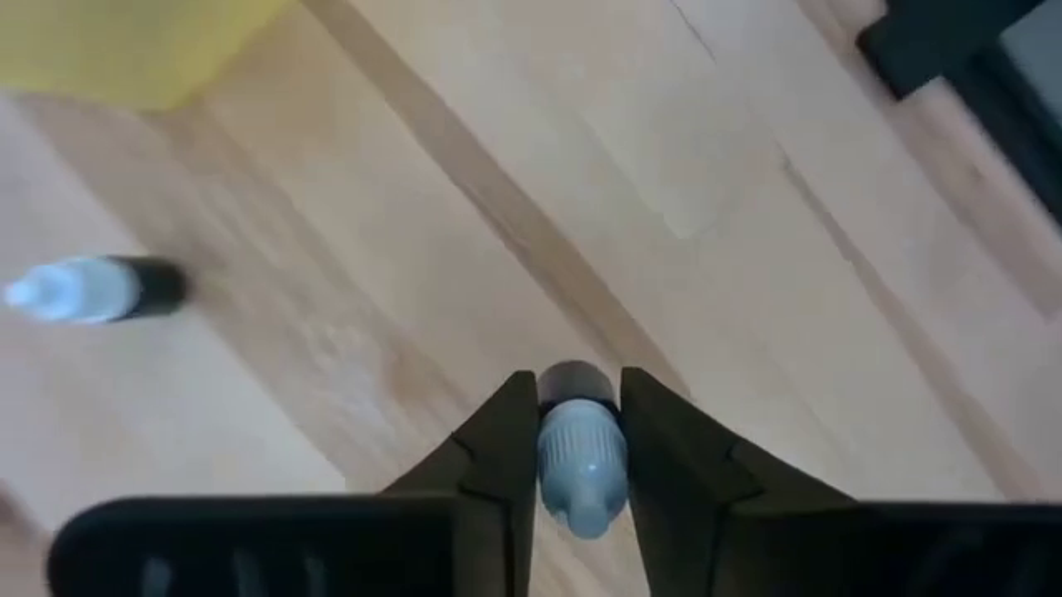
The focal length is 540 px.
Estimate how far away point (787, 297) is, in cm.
17.8
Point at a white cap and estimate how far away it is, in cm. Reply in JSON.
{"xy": [83, 289], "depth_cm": 13.3}
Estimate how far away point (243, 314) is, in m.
0.172
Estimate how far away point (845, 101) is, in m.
0.174
